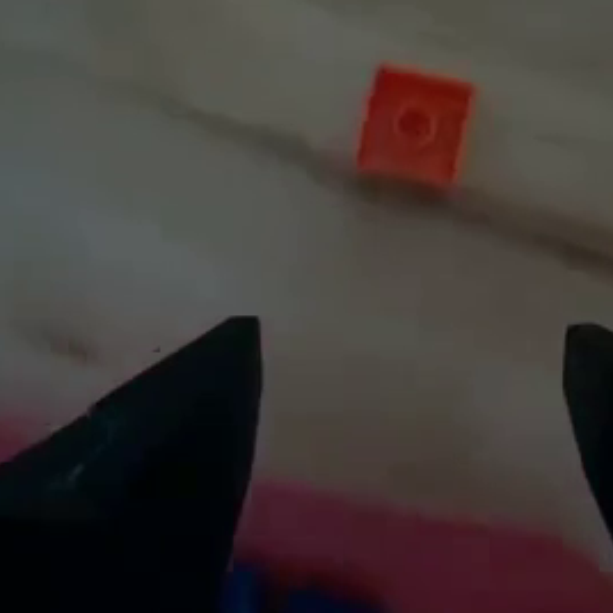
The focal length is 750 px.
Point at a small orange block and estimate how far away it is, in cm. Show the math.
Location: (410, 122)
Endpoints: (403, 181), (425, 73)
Span in the image = sqrt((425 - 403)**2 + (181 - 73)**2) = 110 px
Actual span ~ 3.4 cm
Depth = focal length * actual span / span in the image = 750 * 3.4 / 110 = 23.2 cm
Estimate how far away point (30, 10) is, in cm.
25.5
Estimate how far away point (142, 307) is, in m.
0.247
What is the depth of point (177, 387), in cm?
8.1
